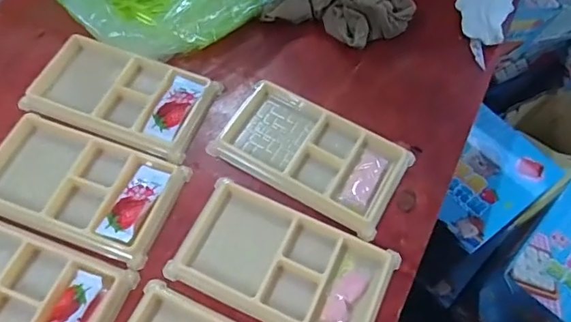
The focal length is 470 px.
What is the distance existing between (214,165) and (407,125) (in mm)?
158

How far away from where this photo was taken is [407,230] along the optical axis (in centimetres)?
33.4

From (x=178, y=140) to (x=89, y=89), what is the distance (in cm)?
9.6

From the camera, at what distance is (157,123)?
0.358 m

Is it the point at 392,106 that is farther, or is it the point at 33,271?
the point at 392,106

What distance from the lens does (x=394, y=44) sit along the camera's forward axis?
421 millimetres

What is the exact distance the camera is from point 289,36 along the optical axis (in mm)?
419

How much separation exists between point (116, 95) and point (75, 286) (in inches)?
5.97

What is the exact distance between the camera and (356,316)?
0.302m

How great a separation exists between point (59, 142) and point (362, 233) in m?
0.238

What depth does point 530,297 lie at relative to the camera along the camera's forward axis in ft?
1.567

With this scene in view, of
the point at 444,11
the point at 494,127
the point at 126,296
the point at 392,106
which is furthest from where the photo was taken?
the point at 494,127

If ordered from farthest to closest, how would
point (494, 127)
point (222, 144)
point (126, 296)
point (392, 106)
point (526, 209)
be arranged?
1. point (494, 127)
2. point (526, 209)
3. point (392, 106)
4. point (222, 144)
5. point (126, 296)

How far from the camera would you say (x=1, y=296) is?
0.295 metres

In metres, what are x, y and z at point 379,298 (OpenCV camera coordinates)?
(0.062, 0.090, 0.308)

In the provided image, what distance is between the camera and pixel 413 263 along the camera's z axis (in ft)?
1.064

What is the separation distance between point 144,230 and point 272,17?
0.212 metres

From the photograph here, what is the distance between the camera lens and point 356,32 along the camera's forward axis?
40.2 centimetres

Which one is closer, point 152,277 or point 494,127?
point 152,277

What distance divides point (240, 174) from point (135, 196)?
0.251ft

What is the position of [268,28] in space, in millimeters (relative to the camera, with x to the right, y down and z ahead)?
(-16, -120, 423)

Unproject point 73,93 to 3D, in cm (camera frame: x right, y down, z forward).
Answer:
(-17.1, -5.5, 37.8)

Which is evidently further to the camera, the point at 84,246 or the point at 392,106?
the point at 392,106
